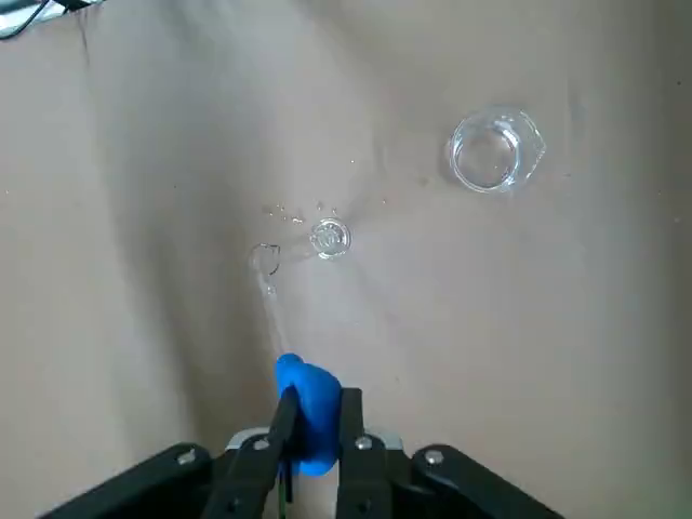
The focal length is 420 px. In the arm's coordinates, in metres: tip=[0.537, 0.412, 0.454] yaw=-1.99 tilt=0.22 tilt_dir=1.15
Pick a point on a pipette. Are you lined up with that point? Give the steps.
Pipette: pixel (305, 395)
Going straight down, the gripper lands at: (324, 408)
Offset right in the image ≈ -0.002 m
Offset up in the image ≈ 0.011 m
Image right, in the arm's axes = (cos(yaw), sin(yaw)) = (cos(-1.99), sin(-1.99)) = (-0.407, -0.913)
Image up, in the arm's axes = (-sin(yaw), cos(yaw)) = (0.913, -0.407)
Move = offset right · image right + offset up · image up = -0.002 · (-0.407, -0.913) + 0.011 · (0.913, -0.407) = (0.011, -0.003) m
Target = tip + move = (0.537, 0.412) + (0.011, -0.003) = (0.548, 0.409) m
Length of the move = √(0.011² + (-0.003)²) = 0.011 m
Lined up (within 0.02 m)? 0.011 < 0.02, so yes
